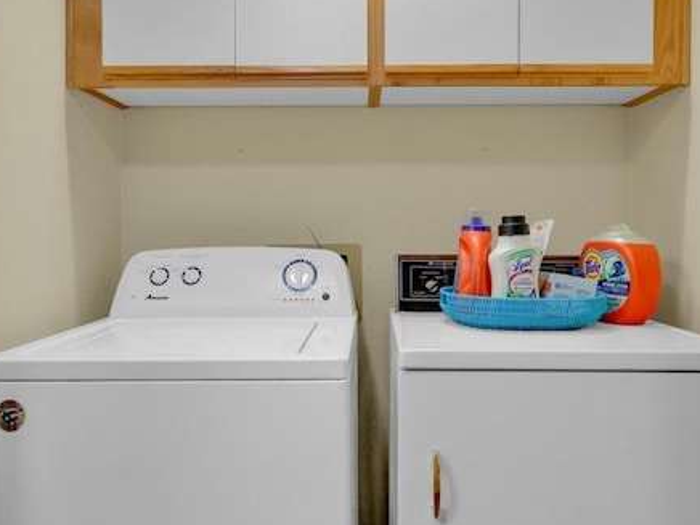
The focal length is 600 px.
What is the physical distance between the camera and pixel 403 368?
112 centimetres

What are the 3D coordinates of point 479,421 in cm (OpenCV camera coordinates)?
(24, 29, 111)

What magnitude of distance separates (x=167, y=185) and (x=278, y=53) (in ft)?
2.08

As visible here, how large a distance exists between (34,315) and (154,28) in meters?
0.77

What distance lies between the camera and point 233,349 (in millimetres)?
1161

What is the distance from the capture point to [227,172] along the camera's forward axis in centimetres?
191

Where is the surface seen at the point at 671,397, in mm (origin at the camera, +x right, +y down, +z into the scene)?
(595, 249, 1102)

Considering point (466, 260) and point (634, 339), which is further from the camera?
point (466, 260)

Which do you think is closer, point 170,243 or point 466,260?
point 466,260

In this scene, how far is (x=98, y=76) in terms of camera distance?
155 cm

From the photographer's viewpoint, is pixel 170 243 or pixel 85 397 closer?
pixel 85 397

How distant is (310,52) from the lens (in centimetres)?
152

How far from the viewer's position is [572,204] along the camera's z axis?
6.15 ft

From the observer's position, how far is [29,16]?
138 cm

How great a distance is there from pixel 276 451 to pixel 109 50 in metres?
1.12

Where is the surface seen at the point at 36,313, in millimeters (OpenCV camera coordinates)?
(-741, 120, 1437)

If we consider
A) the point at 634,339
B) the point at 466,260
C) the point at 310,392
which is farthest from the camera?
the point at 466,260

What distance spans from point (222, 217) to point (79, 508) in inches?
40.2

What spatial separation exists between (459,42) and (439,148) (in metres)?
0.42

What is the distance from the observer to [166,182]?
6.30 ft

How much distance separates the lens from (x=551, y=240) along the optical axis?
1.88 meters

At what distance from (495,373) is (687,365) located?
0.36 meters

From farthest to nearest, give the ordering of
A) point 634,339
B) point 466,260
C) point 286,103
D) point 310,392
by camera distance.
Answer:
point 286,103 → point 466,260 → point 634,339 → point 310,392
